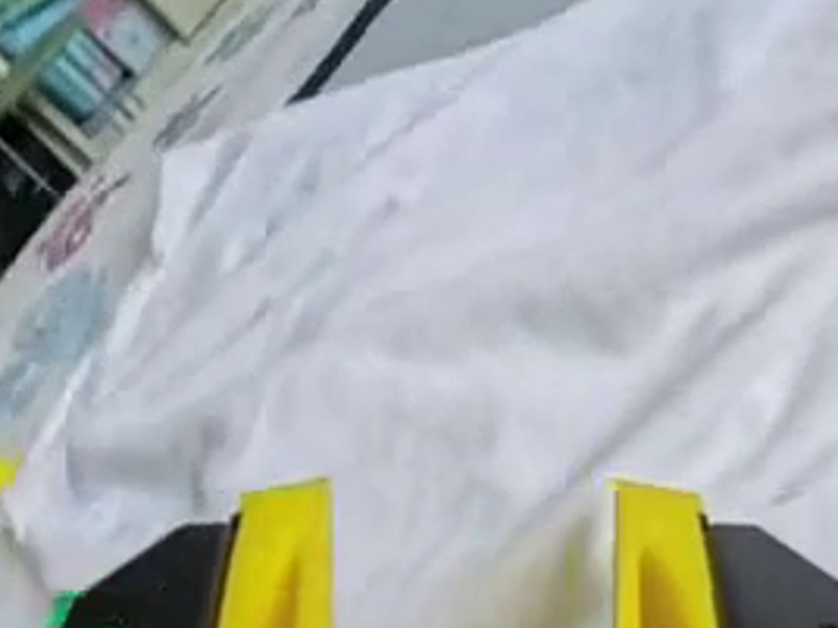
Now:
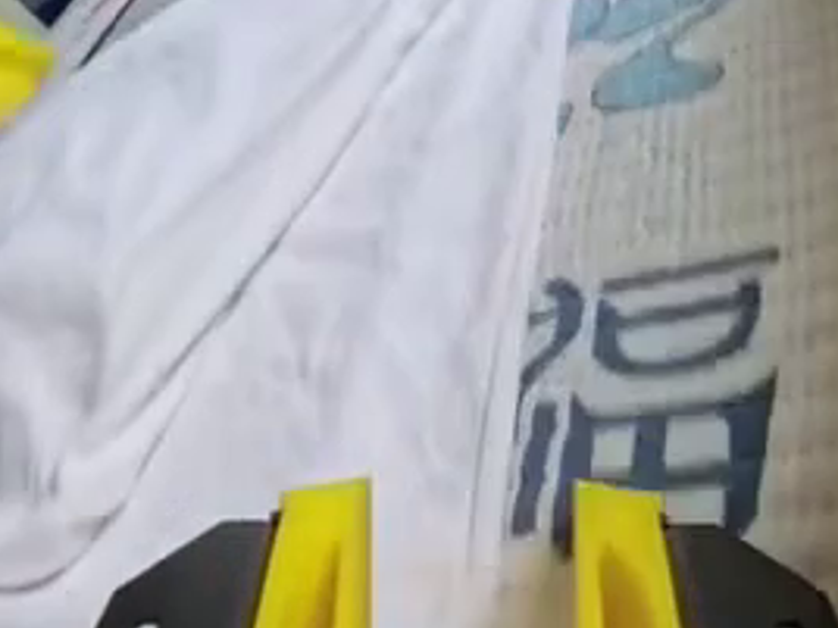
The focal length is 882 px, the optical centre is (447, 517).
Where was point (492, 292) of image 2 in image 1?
out of view
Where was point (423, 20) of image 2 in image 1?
out of view
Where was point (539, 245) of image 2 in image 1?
out of view
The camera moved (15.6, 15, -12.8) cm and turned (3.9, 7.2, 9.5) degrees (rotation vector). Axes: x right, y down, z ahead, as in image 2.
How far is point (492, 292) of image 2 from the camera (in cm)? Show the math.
In image 1: out of view, so can't triangulate
Estimated depth ≈ 29.1 cm
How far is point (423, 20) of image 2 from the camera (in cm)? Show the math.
In image 1: out of view, so can't triangulate
Estimated depth ≈ 39.1 cm
